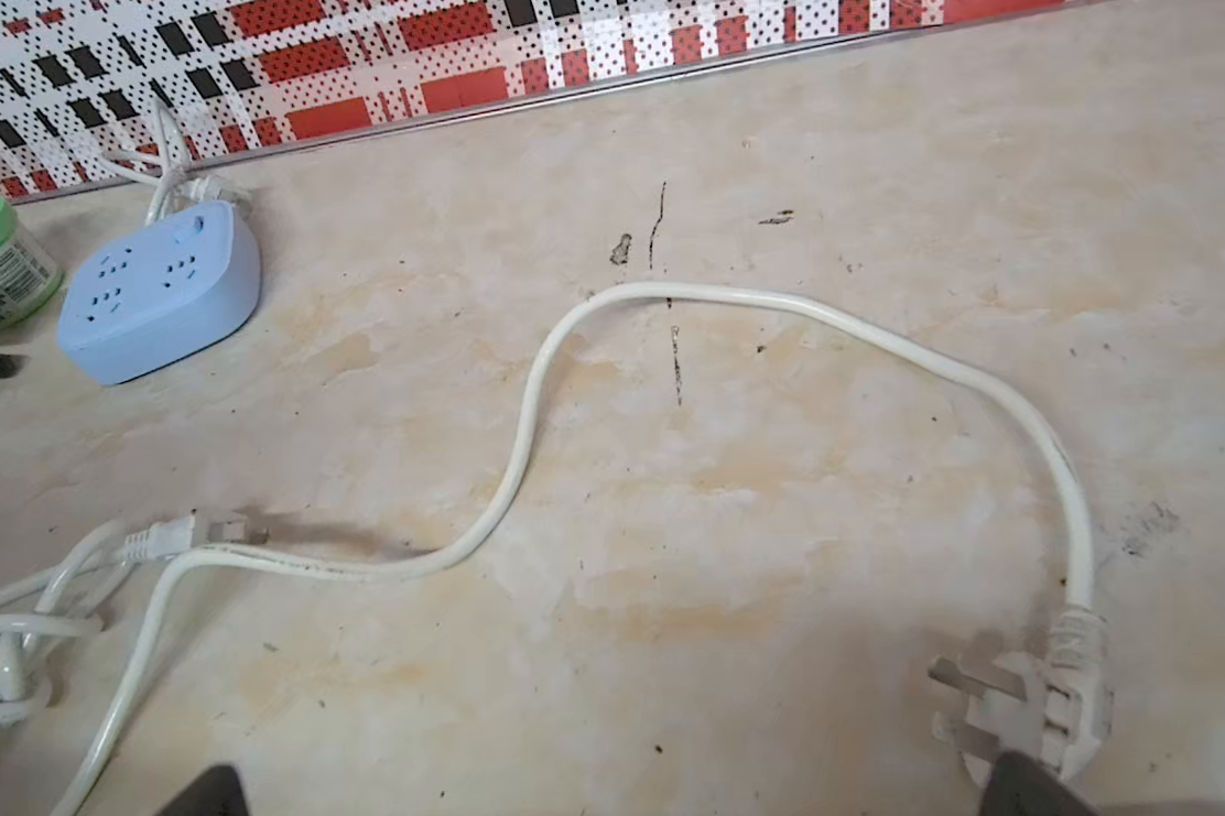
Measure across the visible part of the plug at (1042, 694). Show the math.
Physical size ≈ 3.6 cm
Opposite edges: (965, 700), (1110, 689)
Size in pixels = √((1110 − 965)² + (700 − 689)²) = 145 px
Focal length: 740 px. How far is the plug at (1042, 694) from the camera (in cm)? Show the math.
Distance = focal length × physical size / size in pixels = 740 × 3.6 / 145 = 18.4 cm
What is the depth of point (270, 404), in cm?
35.6
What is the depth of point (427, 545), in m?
0.28
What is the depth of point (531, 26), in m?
0.52
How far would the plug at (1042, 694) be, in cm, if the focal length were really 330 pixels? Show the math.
Distance = focal length × physical size / size in pixels = 330 × 3.6 / 145 = 8.2 cm
